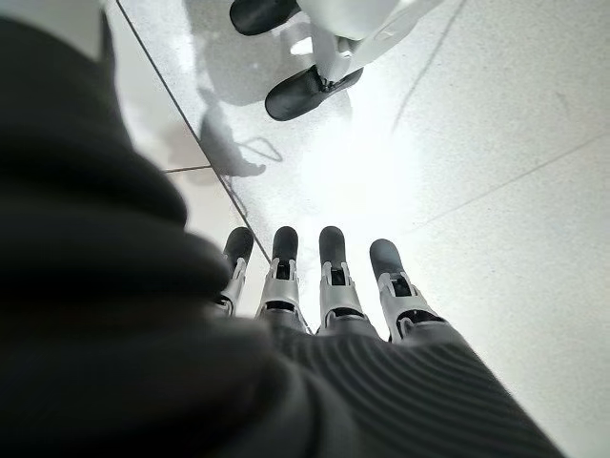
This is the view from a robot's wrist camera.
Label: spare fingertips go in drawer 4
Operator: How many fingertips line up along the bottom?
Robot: Four.
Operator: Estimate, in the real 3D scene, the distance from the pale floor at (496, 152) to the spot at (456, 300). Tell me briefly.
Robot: ~299 millimeters
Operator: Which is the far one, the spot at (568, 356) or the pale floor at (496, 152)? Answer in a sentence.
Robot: I'd go with the spot at (568, 356).
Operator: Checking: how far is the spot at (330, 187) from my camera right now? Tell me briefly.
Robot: Estimated at 549 millimeters.
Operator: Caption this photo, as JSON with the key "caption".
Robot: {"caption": "Robot fingers with dark tips above a pale, brightly lit surface"}
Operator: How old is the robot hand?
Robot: Can't tell from the photo.
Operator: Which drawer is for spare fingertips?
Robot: Drawer 4.
